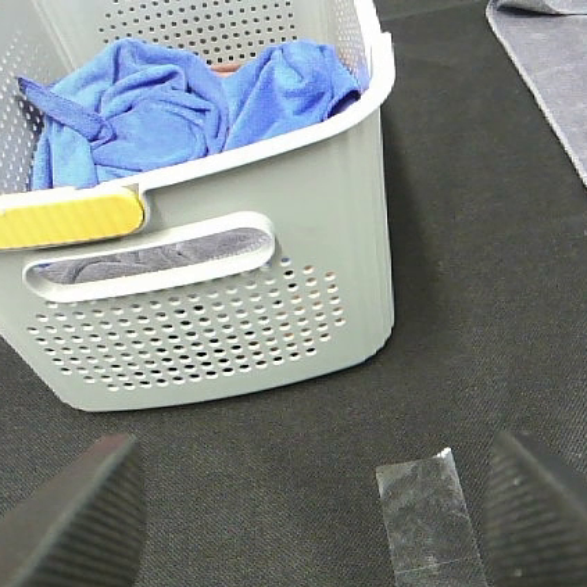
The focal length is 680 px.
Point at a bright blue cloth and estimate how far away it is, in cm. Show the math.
Location: (145, 107)
Edge pixels: (43, 129), (334, 53)
Span in the image = sqrt((334 - 43)^2 + (129 - 53)^2) = 301 px
Real span: about 22.9 cm
Distance = focal length * real span / span in the image = 680 * 22.9 / 301 = 51.7 cm
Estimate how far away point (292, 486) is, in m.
0.396
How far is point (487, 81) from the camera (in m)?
0.619
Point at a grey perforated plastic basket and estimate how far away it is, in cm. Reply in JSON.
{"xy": [296, 311], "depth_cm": 38.0}
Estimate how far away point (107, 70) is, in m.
0.559
